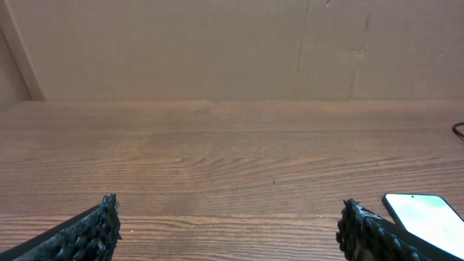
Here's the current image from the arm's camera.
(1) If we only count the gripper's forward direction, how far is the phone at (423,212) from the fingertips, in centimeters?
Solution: about 14.5 cm
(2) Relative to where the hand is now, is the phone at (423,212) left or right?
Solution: right
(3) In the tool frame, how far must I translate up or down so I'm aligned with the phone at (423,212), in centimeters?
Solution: down: 14.6 cm
